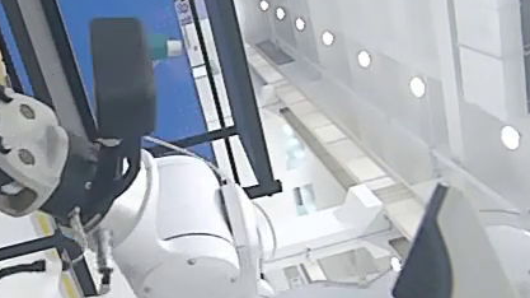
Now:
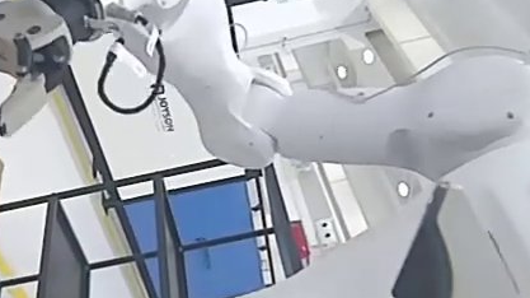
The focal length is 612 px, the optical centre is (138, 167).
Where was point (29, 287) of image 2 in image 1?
out of view
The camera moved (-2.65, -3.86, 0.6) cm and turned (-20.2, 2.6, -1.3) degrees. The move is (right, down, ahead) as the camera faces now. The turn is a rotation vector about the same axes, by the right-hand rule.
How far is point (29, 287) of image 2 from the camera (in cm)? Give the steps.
In image 1: out of view, so can't triangulate
Depth: about 223.4 cm
